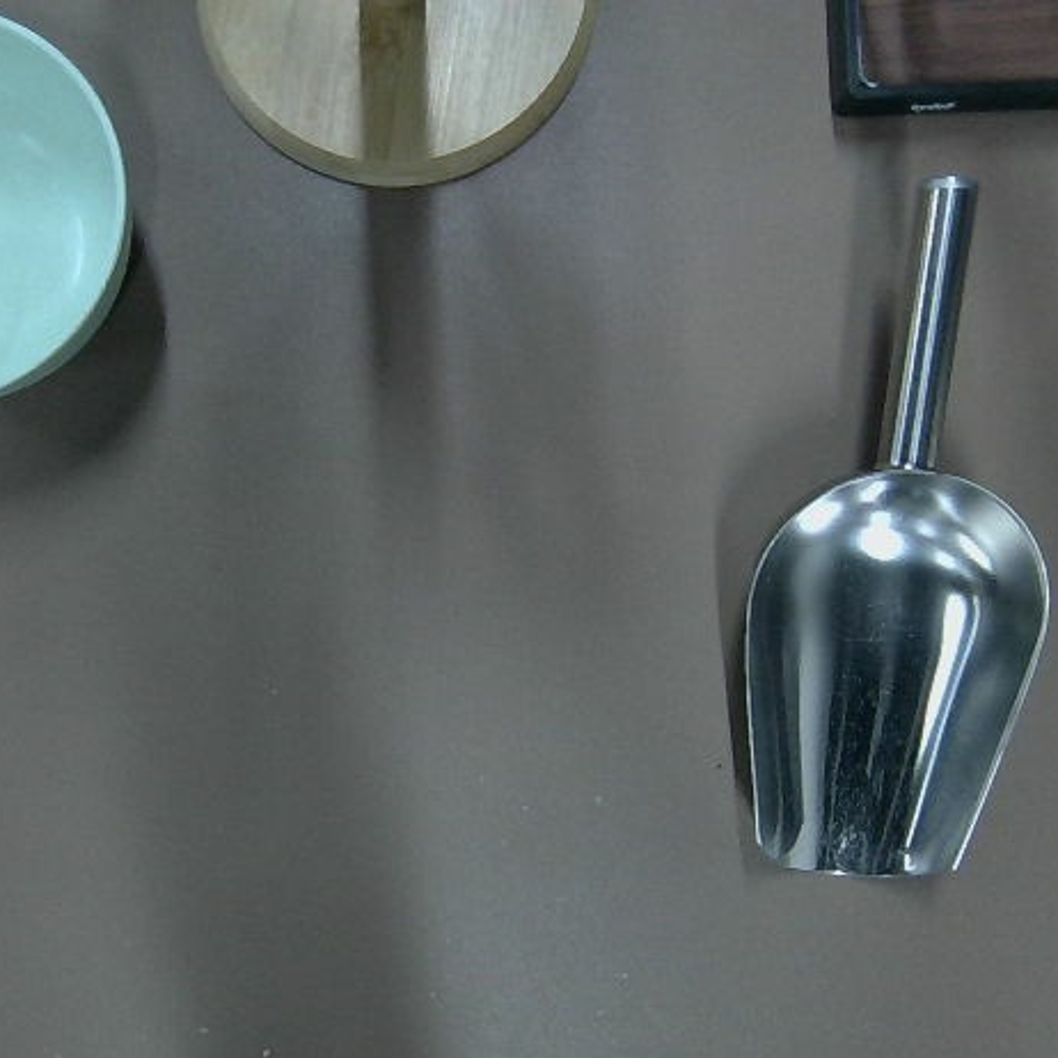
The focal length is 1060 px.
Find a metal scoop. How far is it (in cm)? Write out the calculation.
Location: (898, 601)
Edges: (815, 499), (1046, 587)
Size in pixels = sqrt((1046 - 815)^2 + (587 - 499)^2) = 247 px
True size ≈ 7.9 cm
Distance = focal length * true size / size in pixels = 1060 * 7.9 / 247 = 33.9 cm
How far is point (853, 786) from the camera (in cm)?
36.2
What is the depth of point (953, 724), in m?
0.353
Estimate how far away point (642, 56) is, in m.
0.396
